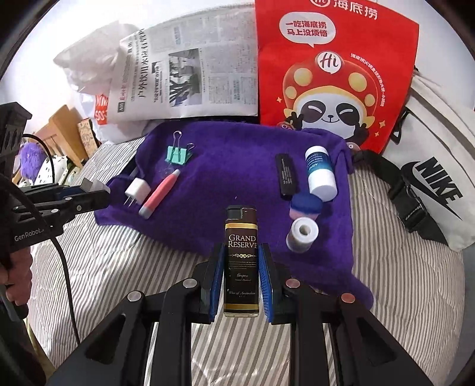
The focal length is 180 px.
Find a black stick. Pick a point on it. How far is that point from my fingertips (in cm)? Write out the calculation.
Where the fingertips would meet: at (243, 251), depth ≈ 12.9 cm
Black stick: at (285, 175), depth ≈ 24.0 cm
Forward = object depth - fingertip depth = 24.0 - 12.9 = 11.1 cm
Right of the fingertips ≈ 5.9 cm
Down from the fingertips ≈ -7.1 cm
Distance = sqrt(forward^2 + right^2 + down^2) = sqrt(11.1^2 + 5.9^2 + (-7.1)^2) = 14.4 cm
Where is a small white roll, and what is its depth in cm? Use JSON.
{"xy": [302, 235], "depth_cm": 17.2}
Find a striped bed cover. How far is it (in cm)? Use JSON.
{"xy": [133, 267], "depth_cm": 19.7}
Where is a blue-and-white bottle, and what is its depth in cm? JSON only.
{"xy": [319, 174], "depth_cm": 20.9}
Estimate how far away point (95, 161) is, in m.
0.348
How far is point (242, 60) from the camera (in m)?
0.214
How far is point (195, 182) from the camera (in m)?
0.261
